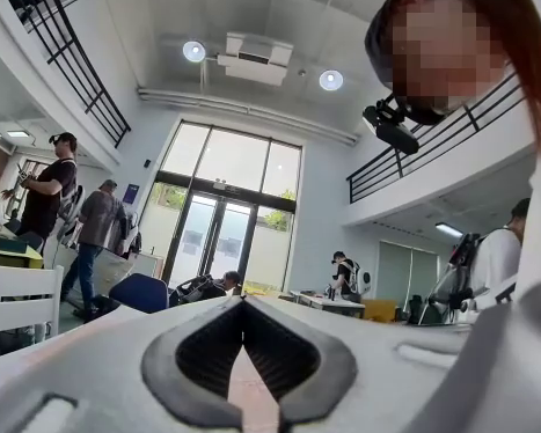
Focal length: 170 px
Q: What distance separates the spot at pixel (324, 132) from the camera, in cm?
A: Roughly 441cm
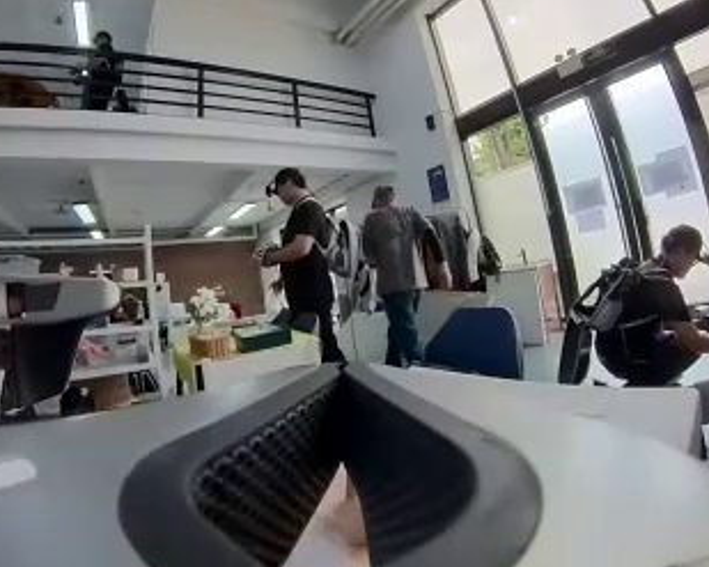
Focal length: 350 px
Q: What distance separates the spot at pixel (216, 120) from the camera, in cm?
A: Roughly 330cm
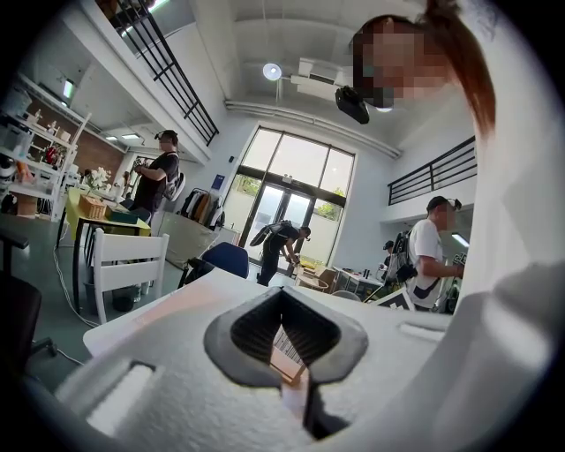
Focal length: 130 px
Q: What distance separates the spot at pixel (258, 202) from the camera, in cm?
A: Roughly 393cm
